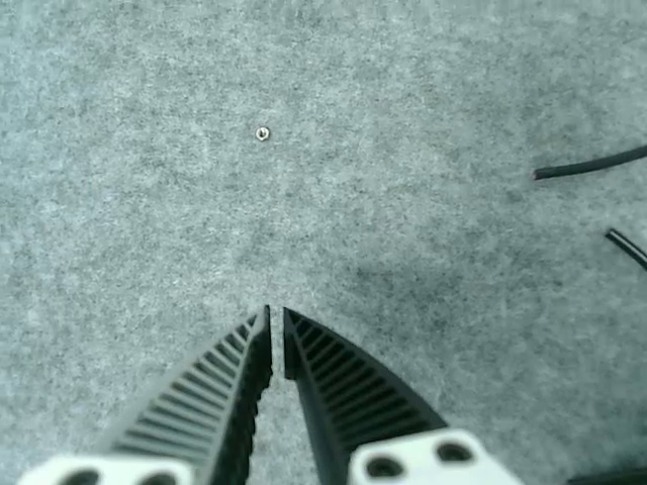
Q1. Give me the range from the camera to the spot at pixel <428, 93>. Answer in a sentence.
A1. I'd estimate 0.19 m.

Q2. Depth estimate for the spot at pixel <495, 68>, please. Answer in a sentence.
A2. The spot at pixel <495, 68> sits about 0.18 m away.

Q3. Is the spot at pixel <318, 268> at a shallower depth than the spot at pixel <32, 45>?
A3. Yes.

Q4. From this vantage point, how far off is the spot at pixel <220, 306>? Tell me briefly.
A4. About 0.18 m.

Q5. How far is the spot at pixel <220, 306> away from the spot at pixel <470, 152>? Answer in a sentence.
A5. That's roughly 0.12 m.

Q6. For this image, is the spot at pixel <428, 196> less than 0.4 m away from the camera?
A6. Yes.

Q7. Does the spot at pixel <470, 152> fall at a range of less than 0.4 m from the camera?
A7. Yes.

